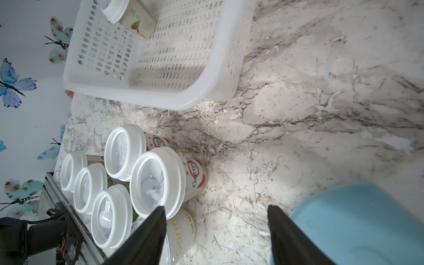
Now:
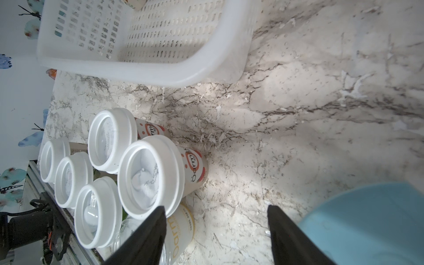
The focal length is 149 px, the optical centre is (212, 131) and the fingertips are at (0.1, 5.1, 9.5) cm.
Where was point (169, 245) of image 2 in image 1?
[173, 244]
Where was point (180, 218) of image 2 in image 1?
[183, 221]
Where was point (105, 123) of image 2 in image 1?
[119, 138]
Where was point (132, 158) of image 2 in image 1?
[141, 167]
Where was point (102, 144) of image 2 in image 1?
[116, 156]
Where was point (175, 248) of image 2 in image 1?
[178, 247]
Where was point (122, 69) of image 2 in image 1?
[134, 95]
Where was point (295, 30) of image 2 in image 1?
[278, 55]
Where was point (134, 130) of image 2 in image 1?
[143, 143]
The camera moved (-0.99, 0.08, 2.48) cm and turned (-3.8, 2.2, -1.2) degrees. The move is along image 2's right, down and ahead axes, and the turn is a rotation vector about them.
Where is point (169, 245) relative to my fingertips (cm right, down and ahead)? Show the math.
Match in image 1: (173, 244)
Lens distortion: small
Without the rotation = (173, 244) rotated by (3.8, -2.2, 1.2) degrees = (167, 229)
Parallax in y = 229 - 245 = -16 px
Pixels from centre = 229 - 131 = 98 px
Depth = (focal length × move down - pixels from centre × move ahead) / parallax = (149 × 0.08 - 98 × 2.48) / (-16) = (11.92 - 243.04) / (-16) = -231.12 / (-16) = 14.4 cm
Right of the camera ≈ -4.2 cm
Down from the camera ≈ 10.3 cm
Offset = (right, down, depth) - fingertips = (-4.2, 10.3, 14.4) - (0.1, 5.1, 9.5) = (-4.3, 5.2, 4.9) cm
If I closed now, would that point be between the fingertips? no
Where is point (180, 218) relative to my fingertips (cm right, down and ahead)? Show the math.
Match in image 1: (183, 221)
Lens distortion: small
Without the rotation = (183, 221) rotated by (3.8, -2.2, 1.2) degrees = (176, 208)
Parallax in y = 208 - 218 = -10 px
Pixels from centre = 208 - 131 = 77 px
Depth = (focal length × move down - pixels from centre × move ahead) / parallax = (149 × 0.08 - 77 × 2.48) / (-10) = (11.92 - 190.96) / (-10) = -179.04 / (-10) = 17.9 cm
Right of the camera ≈ -3.9 cm
Down from the camera ≈ 9.8 cm
Offset = (right, down, depth) - fingertips = (-3.9, 9.8, 17.9) - (0.1, 5.1, 9.5) = (-4.0, 4.7, 8.4) cm
If I closed now, would that point be between the fingertips? no
